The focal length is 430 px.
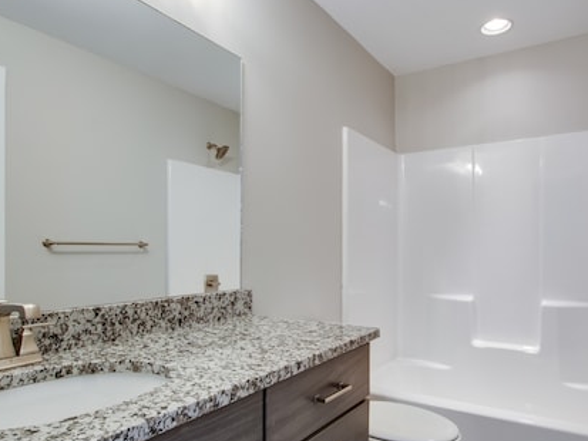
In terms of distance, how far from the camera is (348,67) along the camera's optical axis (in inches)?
96.7

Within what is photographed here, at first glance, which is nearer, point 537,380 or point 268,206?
point 268,206

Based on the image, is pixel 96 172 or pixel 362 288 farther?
pixel 362 288

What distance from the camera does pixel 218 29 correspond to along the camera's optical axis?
1.60 m

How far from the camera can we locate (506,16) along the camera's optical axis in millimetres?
2255

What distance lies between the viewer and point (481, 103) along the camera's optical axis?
2727mm

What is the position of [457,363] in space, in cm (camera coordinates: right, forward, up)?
(106, 262, -92)

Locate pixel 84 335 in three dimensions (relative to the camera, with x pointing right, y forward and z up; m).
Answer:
(-0.54, 1.12, -0.30)

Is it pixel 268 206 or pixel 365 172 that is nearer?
pixel 268 206

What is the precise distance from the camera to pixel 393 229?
289 cm

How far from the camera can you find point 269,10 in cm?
186

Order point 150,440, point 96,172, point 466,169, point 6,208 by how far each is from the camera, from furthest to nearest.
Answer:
point 466,169
point 96,172
point 6,208
point 150,440

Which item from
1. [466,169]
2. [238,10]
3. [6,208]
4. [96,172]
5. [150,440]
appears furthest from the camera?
[466,169]

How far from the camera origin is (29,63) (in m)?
1.10

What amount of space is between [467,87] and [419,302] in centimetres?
146

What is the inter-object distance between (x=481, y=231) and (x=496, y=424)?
1230 millimetres

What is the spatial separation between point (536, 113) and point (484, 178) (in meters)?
0.48

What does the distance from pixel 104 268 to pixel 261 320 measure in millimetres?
563

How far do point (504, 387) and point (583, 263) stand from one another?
0.87m

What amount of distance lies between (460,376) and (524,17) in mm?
2112

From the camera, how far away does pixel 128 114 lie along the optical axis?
1319 millimetres

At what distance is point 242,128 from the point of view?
168 cm

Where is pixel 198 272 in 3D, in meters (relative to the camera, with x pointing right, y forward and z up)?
(-0.32, 1.47, -0.18)
